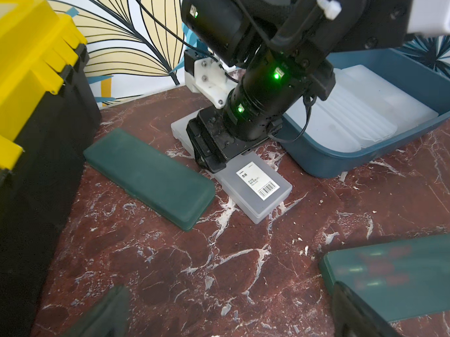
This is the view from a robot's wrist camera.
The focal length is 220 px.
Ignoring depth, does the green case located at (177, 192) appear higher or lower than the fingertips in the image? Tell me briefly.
In the image, the green case located at (177, 192) appears higher than the fingertips.
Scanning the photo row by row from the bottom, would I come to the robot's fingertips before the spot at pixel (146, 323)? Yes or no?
No.
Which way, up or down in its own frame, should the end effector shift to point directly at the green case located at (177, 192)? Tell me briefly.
It's down.
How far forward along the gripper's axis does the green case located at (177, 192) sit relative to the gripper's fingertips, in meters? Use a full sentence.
The along-axis distance from the fingertips to the green case located at (177, 192) works out to 0.184 m.
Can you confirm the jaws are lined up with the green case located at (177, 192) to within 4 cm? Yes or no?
no
